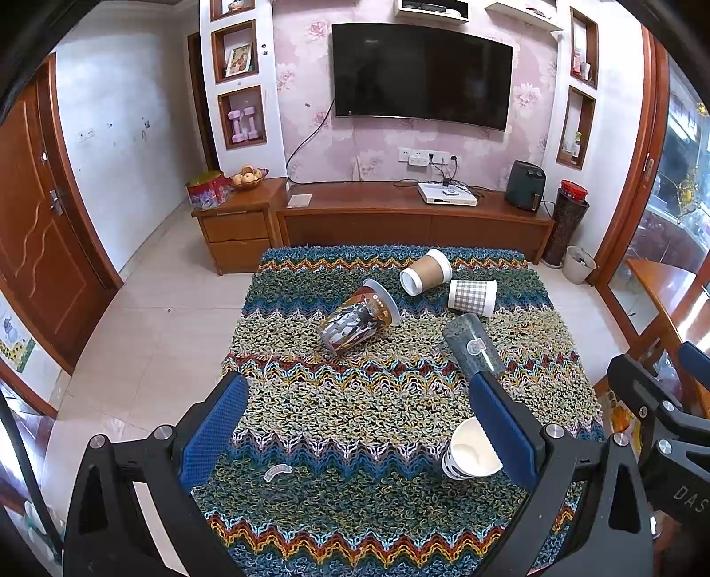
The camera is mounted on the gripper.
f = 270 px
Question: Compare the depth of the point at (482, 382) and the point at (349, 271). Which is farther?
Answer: The point at (349, 271) is more distant.

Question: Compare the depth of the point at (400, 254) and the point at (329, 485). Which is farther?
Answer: The point at (400, 254) is more distant.

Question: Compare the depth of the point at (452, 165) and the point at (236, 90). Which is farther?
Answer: The point at (452, 165) is more distant.

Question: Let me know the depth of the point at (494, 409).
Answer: That's 3.3 inches.

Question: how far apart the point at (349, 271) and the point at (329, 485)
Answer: It's about 16.3 inches.

